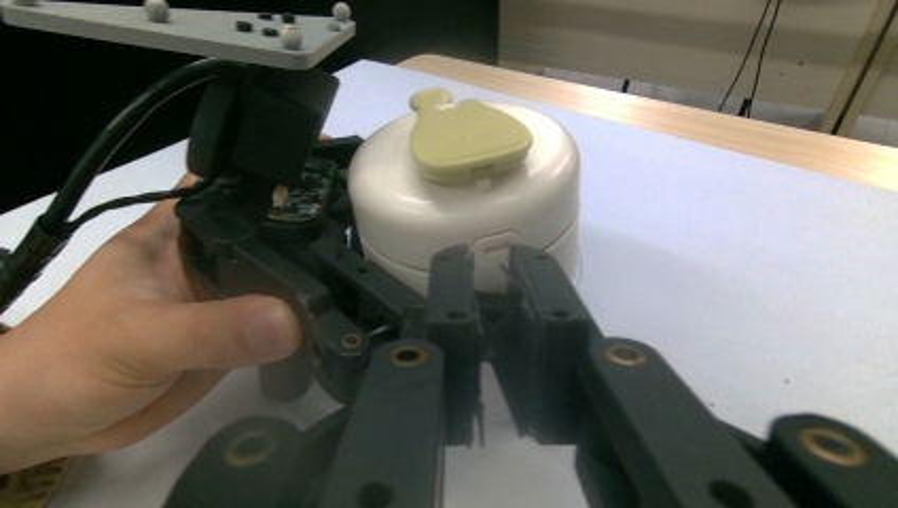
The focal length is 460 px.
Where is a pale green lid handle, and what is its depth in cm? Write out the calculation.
Pixel: (467, 138)
Edge pixels: (411, 135), (530, 135)
Size in the image = 530 - 411 = 119 px
Real size ~ 3.6 cm
Depth = focal length * real size / size in the image = 460 * 3.6 / 119 = 13.9 cm
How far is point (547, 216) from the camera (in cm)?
13.7
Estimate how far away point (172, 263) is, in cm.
16.0
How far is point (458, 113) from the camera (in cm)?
15.0
